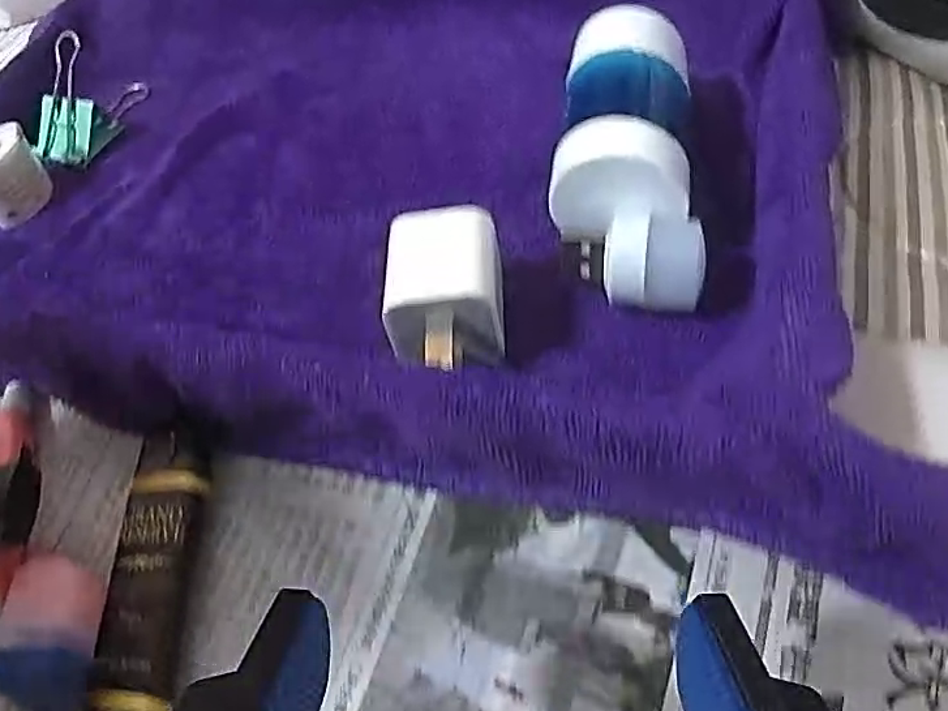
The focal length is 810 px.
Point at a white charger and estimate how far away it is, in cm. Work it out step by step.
Location: (440, 309)
Edges: (385, 291), (501, 286)
Size in pixels = sqrt((501 - 385)^2 + (291 - 286)^2) = 116 px
True size ≈ 2.6 cm
Depth = focal length * true size / size in pixels = 810 * 2.6 / 116 = 18.2 cm
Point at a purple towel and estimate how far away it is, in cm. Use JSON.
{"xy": [331, 91], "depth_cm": 27.7}
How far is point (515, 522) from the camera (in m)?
0.177
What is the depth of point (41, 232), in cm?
26.2
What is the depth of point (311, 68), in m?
0.290
